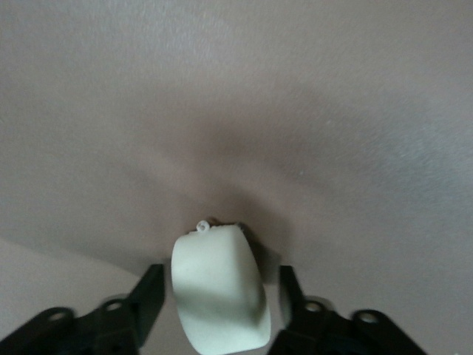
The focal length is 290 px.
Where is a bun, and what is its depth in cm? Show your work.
Position in the image: (218, 296)
Edges: (174, 298), (260, 277)
Apparent span = √((260 - 174)² + (298 - 277)²) = 89 px
Physical span ≈ 3.9 cm
Depth = focal length × physical span / apparent span = 290 × 3.9 / 89 = 12.7 cm
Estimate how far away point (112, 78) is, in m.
0.128
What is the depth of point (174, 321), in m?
0.174
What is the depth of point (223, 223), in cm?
15.1
